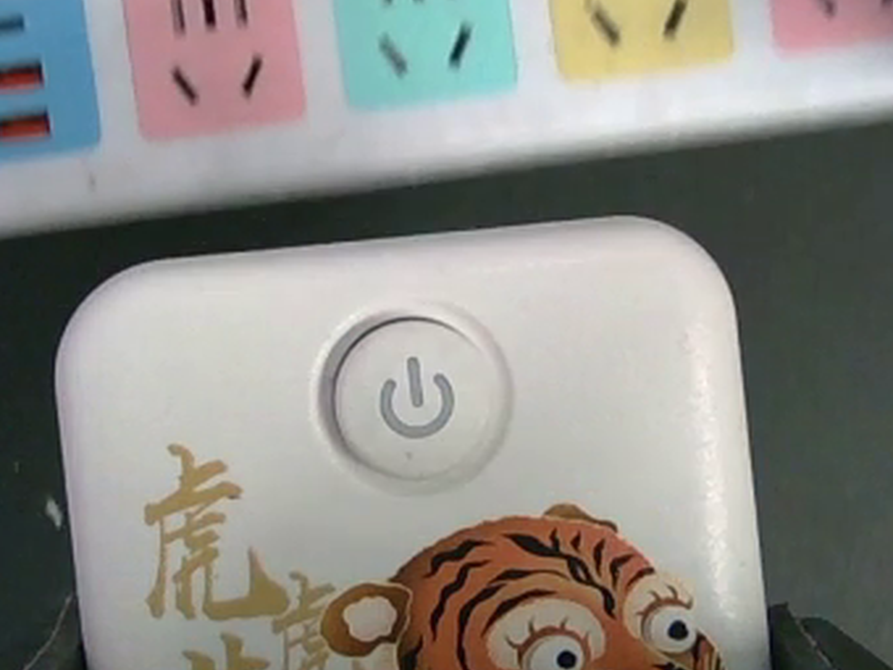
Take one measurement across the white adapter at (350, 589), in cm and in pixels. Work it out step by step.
Physical size ~ 5.6 cm
Edge pixels: (82, 617), (757, 549)
Size in pixels = sqrt((757 - 82)**2 + (617 - 549)**2) = 678 px
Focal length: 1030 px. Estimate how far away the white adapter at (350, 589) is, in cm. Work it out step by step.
Depth = focal length * physical size / size in pixels = 1030 * 5.6 / 678 = 8.5 cm
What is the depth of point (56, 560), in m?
0.24
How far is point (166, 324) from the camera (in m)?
0.08
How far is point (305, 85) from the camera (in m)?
0.20
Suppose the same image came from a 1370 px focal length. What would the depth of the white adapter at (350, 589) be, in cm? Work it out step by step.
Depth = focal length * physical size / size in pixels = 1370 * 5.6 / 678 = 11.3 cm
